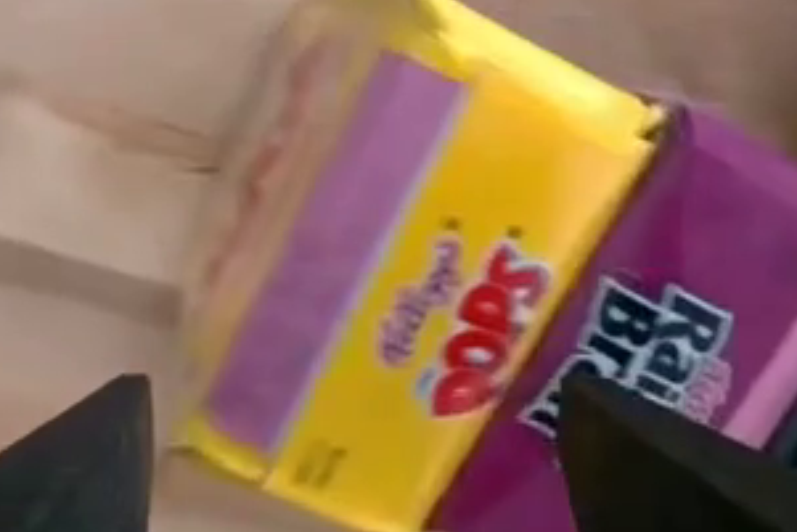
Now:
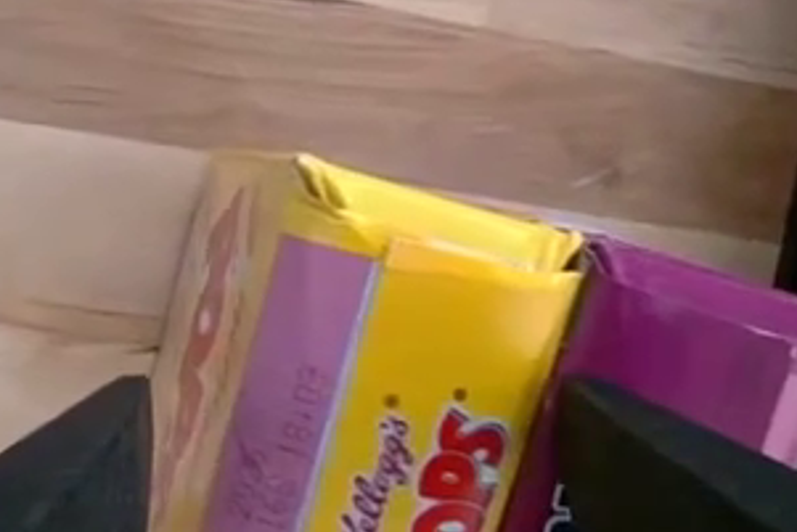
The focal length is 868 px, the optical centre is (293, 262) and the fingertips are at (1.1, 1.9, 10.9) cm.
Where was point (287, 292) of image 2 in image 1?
[374, 103]
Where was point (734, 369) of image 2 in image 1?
[782, 256]
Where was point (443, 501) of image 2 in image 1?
[477, 328]
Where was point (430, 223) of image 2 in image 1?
[523, 65]
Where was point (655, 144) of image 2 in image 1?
[743, 59]
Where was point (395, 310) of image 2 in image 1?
[473, 139]
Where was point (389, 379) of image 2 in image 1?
[453, 203]
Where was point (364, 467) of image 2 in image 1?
[412, 279]
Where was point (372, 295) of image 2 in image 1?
[454, 119]
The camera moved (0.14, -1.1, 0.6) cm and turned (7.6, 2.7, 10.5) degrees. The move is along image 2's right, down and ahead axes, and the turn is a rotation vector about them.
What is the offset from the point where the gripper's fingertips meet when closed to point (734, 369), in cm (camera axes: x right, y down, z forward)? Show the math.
Same point in image 1: (782, 256)
Lens distortion: small
With the camera's turn undone = (782, 256) rotated by (-7.6, -2.7, -10.5) degrees = (732, 286)
Shift in y = 286 − 369 = -83 px
Pixels from centre = 286 − 262 = 24 px
Depth = (focal length × move down − pixels from centre × move ahead) / shift = (868 × (-1.1) − 24 × 0.6) / (-83) = (-954.8 − 14.4) / (-83) = -969.2 / (-83) = 11.7 cm
Right of the camera = (x − centre x) × depth / focal length = (734 − 293) × 11.7 / 868 = 5.9 cm
Down from the camera = (y − centre y) × depth / focal length = (369 − 262) × 11.7 / 868 = 1.4 cm
From the fingertips = (right, down, depth) − fingertips = (5.9, 1.4, 11.7) − (1.1, 1.9, 10.9) = (4.8, -0.5, 0.8) cm
Between the fingers? maybe
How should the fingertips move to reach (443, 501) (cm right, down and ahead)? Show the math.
Same point in image 1: (477, 328)
Lens distortion: small
With the camera's turn undone = (477, 328) rotated by (-7.6, -2.7, -10.5) degrees = (457, 412)
Shift in y = 412 − 501 = -89 px
Pixels from centre = 412 − 262 = 150 px
Depth = (focal length × move down − pixels from centre × move ahead) / shift = (868 × (-1.1) − 150 × 0.6) / (-89) = (-954.8 − 90) / (-89) = -1044.8 / (-89) = 11.7 cm
Right of the camera = (x − centre x) × depth / focal length = (443 − 293) × 11.7 / 868 = 2.0 cm
Down from the camera = (y − centre y) × depth / focal length = (501 − 262) × 11.7 / 868 = 3.2 cm
From the fingertips = (right, down, depth) − fingertips = (2.0, 3.2, 11.7) − (1.1, 1.9, 10.9) = (0.9, 1.3, 0.8) cm
Between the fingers? maybe
